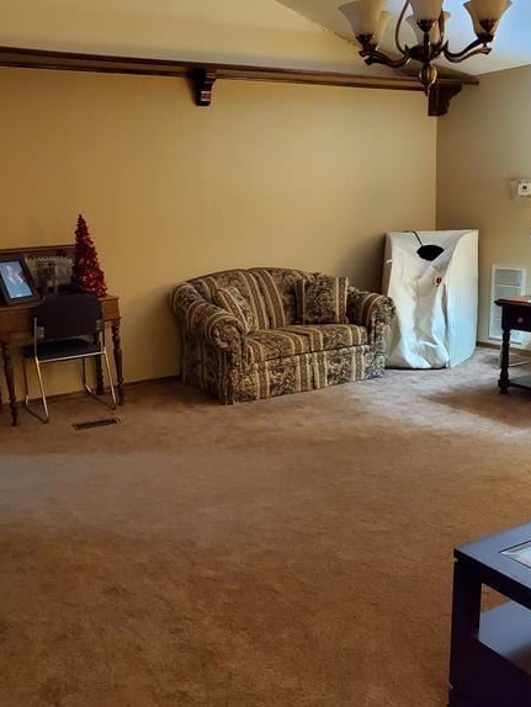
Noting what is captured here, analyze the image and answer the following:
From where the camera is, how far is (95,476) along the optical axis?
3.61 meters

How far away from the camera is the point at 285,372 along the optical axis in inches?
195

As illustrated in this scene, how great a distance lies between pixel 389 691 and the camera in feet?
6.37

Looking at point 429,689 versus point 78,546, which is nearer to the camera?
point 429,689

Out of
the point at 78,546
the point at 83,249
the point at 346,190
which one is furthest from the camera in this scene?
the point at 346,190

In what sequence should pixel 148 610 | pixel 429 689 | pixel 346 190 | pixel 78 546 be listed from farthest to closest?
pixel 346 190 → pixel 78 546 → pixel 148 610 → pixel 429 689

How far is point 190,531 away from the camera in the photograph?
2.95 meters

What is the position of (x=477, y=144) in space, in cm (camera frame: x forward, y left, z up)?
(611, -184, 181)

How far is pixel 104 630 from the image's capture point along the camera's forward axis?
7.46 feet

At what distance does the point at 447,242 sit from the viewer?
5722 millimetres

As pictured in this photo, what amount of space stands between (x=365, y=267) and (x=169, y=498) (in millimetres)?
3586

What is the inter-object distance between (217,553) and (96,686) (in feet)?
2.68

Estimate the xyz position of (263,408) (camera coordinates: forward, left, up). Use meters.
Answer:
(4.69, 0.02, -0.37)

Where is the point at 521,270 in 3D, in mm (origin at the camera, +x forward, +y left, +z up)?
(5813, -2130, 689)

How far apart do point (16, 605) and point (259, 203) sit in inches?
154

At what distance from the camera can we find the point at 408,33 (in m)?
5.54

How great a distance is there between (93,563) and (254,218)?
3522 mm

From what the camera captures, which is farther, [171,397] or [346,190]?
[346,190]

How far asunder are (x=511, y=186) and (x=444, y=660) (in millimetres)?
4663

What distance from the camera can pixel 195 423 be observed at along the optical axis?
4408mm

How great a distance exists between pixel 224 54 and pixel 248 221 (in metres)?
1.23

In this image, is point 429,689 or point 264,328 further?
point 264,328

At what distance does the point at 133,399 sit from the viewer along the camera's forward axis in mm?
4960
